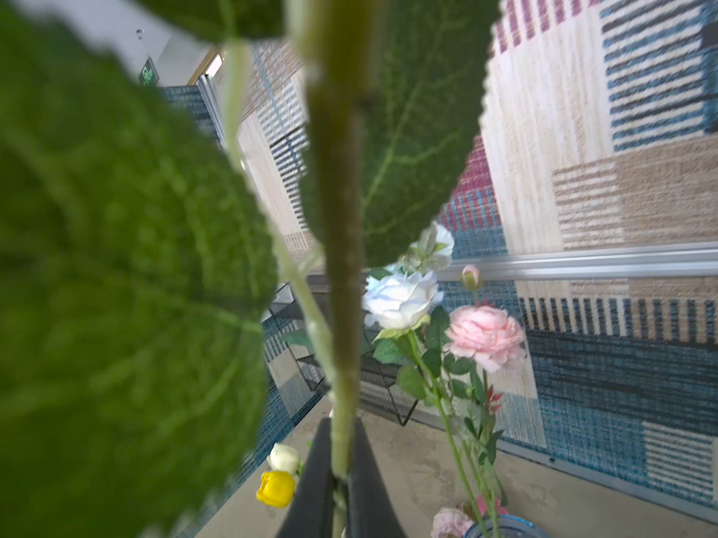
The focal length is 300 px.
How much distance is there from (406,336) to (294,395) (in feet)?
2.465

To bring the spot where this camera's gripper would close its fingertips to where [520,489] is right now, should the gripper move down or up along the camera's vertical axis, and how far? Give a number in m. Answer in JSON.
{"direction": "down", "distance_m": 0.328}

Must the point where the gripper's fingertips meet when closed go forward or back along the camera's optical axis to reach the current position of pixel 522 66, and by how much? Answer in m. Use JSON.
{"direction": "forward", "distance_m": 0.304}

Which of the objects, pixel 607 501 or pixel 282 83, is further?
pixel 282 83

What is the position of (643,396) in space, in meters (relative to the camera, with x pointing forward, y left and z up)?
(0.497, -0.437, -0.184)

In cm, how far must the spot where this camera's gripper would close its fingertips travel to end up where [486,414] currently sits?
27.9

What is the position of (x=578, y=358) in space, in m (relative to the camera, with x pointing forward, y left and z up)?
(0.534, -0.367, -0.140)

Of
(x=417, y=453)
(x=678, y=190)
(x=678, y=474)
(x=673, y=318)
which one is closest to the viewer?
(x=678, y=190)

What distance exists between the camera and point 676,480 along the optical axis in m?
0.514

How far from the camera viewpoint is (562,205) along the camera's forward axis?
17.59 inches

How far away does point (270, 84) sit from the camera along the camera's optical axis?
66.2 centimetres

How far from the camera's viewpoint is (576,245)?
45.9cm

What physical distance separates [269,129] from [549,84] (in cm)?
57.3

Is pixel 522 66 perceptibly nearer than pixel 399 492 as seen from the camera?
Yes

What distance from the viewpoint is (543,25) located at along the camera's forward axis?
371 millimetres

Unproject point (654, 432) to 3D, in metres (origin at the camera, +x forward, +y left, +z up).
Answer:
(0.509, -0.463, -0.241)

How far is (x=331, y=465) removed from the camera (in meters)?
0.075

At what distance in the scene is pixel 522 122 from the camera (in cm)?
42.8

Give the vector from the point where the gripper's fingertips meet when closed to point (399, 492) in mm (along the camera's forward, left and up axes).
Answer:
(540, -87, -382)

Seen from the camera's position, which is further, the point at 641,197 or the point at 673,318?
the point at 673,318

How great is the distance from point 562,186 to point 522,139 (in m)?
0.082

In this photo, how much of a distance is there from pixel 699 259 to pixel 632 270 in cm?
5.9

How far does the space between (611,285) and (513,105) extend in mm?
280

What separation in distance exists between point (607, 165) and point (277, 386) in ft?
2.973

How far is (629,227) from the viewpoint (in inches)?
16.36

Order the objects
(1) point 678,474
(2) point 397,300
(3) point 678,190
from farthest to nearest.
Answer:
1. (1) point 678,474
2. (3) point 678,190
3. (2) point 397,300

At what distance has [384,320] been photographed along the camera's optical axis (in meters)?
0.330
